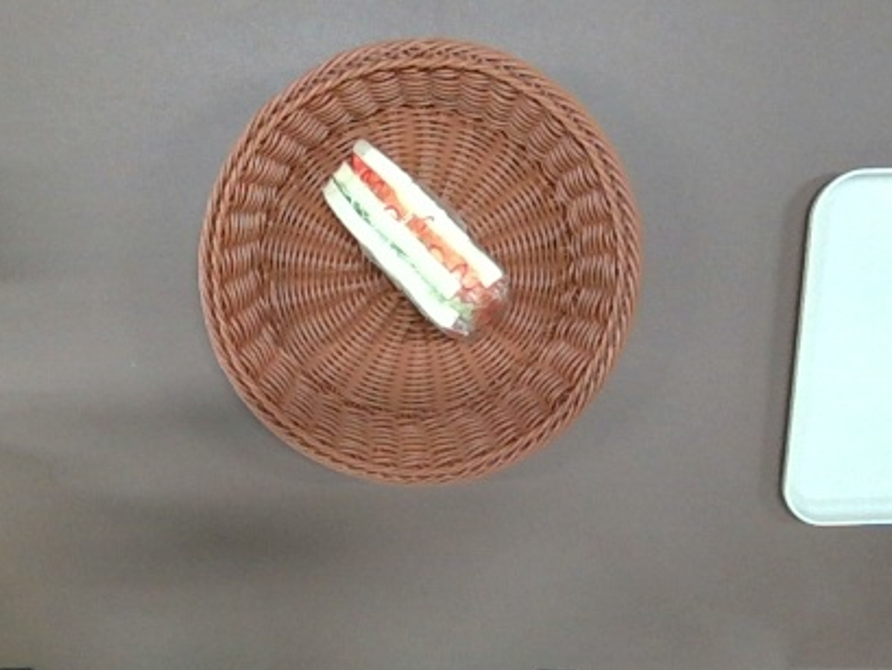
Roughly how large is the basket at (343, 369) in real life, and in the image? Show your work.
True size ≈ 29.3 cm
Edges: (376, 479), (463, 42)
Size in the image = √((463 - 376)² + (479 - 42)²) = 446 px
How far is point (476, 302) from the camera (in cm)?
49.3
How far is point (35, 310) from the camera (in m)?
0.630
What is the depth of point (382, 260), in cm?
52.8
